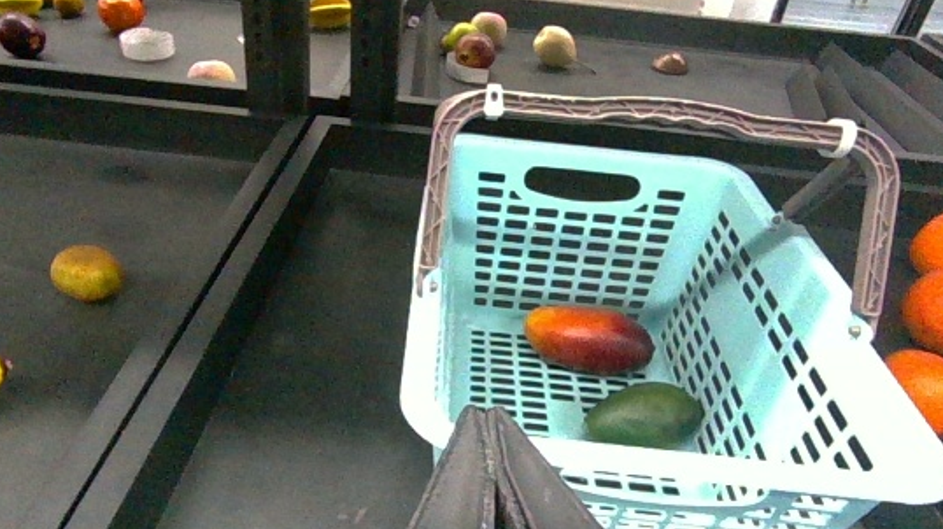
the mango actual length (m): 0.116
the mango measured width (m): 0.060
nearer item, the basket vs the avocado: basket
